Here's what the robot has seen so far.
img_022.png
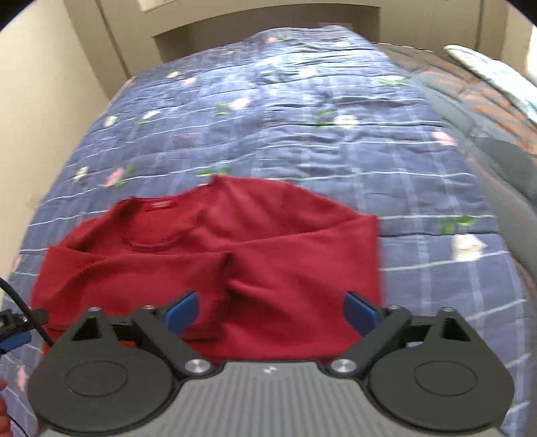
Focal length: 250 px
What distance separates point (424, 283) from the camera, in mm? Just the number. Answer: 220
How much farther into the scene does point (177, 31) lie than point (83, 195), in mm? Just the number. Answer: 844
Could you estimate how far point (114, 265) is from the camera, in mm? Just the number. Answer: 268
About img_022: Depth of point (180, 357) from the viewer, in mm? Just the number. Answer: 60
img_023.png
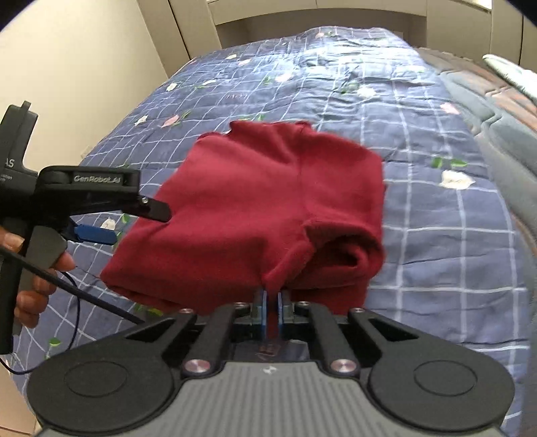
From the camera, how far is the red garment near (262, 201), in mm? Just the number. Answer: 228
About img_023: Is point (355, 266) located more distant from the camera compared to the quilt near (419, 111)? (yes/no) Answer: no
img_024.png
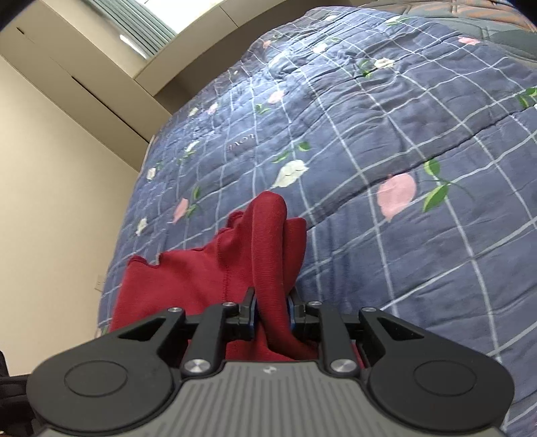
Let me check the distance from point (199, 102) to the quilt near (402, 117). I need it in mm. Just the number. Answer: 816
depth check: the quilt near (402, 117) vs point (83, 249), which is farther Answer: point (83, 249)
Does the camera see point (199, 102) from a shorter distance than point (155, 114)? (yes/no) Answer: yes
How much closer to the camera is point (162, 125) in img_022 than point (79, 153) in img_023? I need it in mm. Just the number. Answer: 613
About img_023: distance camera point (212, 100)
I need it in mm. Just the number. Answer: 547
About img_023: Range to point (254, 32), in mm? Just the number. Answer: 1538
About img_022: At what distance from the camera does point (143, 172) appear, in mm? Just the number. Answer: 404
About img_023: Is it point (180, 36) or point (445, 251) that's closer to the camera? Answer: point (445, 251)
